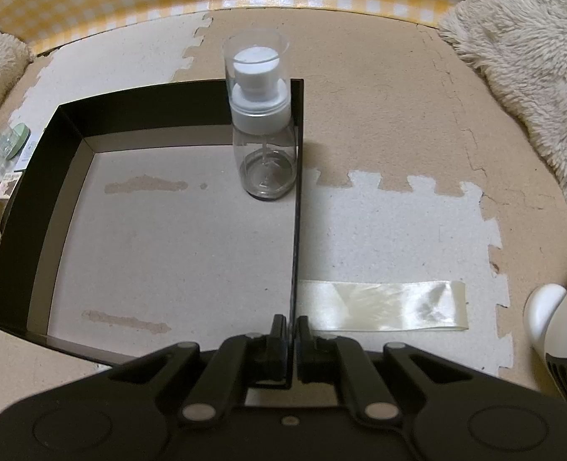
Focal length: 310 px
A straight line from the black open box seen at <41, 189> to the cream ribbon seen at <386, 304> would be twenty-seven centimetres long.
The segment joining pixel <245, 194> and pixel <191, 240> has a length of five centimetres.
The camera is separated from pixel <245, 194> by twenty-three centimetres.
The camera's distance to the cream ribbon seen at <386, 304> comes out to nineteen centimetres.
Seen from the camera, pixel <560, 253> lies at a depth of twenty centimetres.
